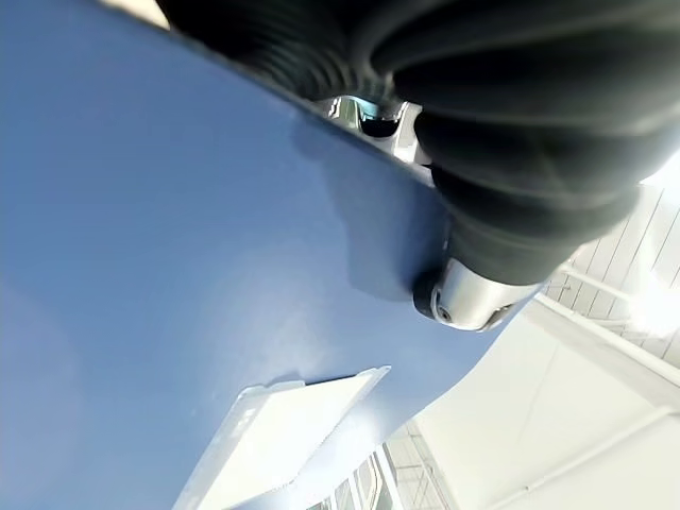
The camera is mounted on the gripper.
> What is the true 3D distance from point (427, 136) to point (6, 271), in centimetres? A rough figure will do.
Roughly 9 cm.
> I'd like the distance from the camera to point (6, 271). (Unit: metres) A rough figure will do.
Somewhere near 0.07 m.
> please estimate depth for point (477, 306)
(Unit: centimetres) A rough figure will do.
Estimated at 10 cm.
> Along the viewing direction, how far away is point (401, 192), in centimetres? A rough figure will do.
Around 10 cm.
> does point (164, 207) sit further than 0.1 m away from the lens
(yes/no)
no
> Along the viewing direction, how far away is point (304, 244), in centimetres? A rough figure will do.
Somewhere near 10 cm.
